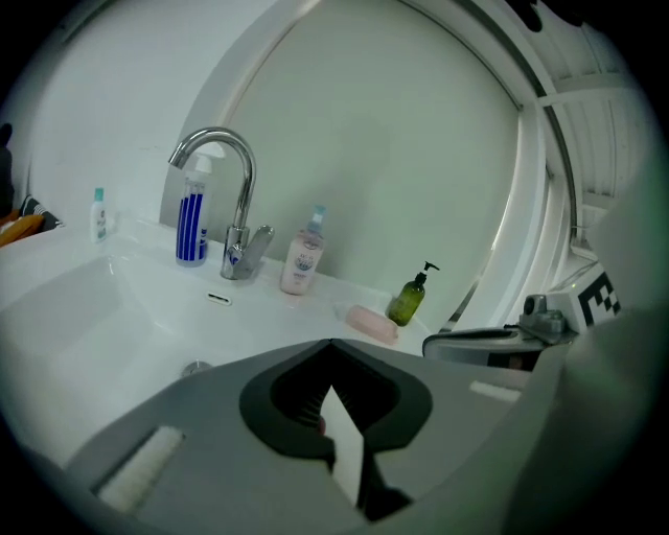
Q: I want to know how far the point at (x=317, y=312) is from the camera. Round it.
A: Roughly 32 cm.
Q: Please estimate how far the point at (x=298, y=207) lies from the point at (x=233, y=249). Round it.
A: Best guess: 30 cm.
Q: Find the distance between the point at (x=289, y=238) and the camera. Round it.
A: Depth: 53 cm.
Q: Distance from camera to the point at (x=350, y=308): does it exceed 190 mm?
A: yes
